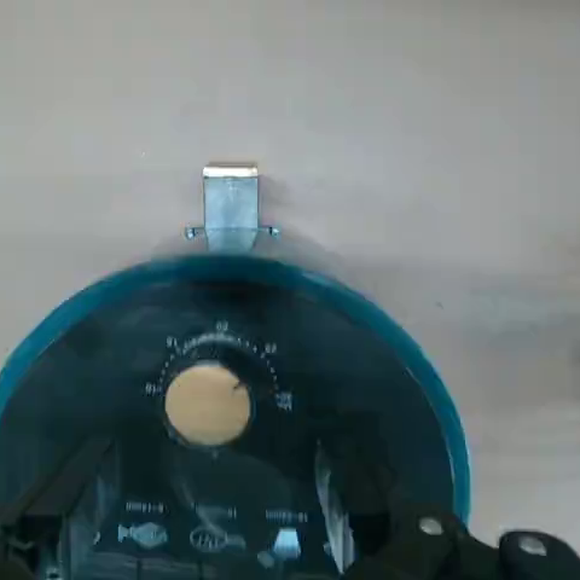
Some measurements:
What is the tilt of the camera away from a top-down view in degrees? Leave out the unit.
9
